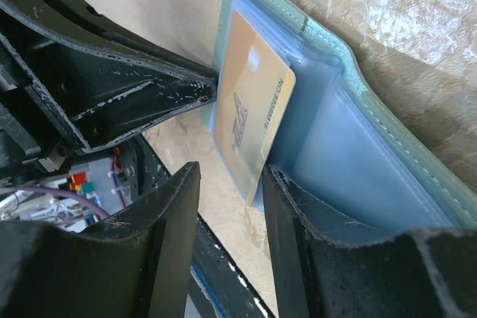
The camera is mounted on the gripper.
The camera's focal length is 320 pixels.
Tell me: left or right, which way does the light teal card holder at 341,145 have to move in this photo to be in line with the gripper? left
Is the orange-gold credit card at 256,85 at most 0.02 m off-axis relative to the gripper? nope
